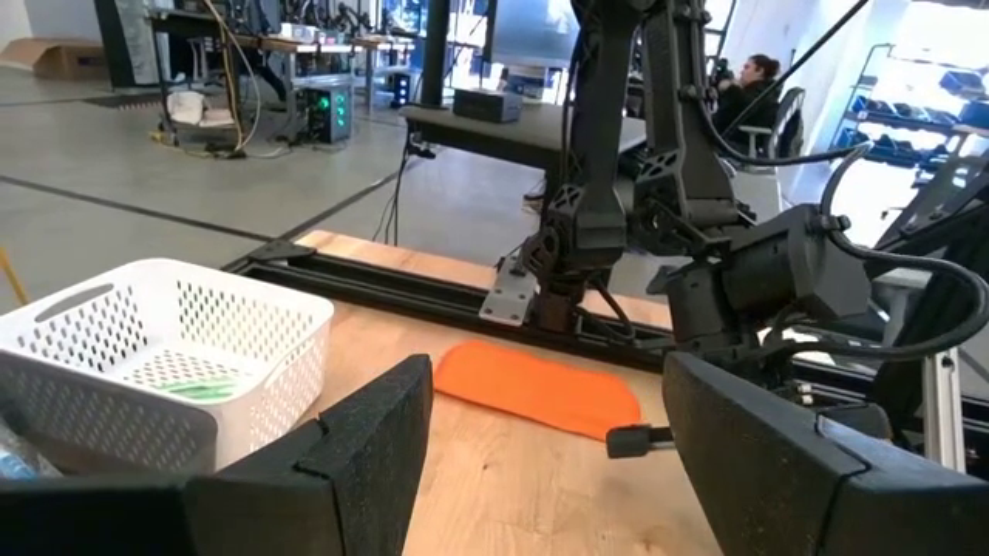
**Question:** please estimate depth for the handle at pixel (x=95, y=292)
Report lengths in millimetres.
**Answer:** 399mm.

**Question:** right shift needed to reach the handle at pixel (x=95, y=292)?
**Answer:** No.

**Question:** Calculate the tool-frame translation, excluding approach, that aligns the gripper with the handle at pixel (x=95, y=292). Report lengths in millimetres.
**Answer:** Left: 336mm and down: 88mm.

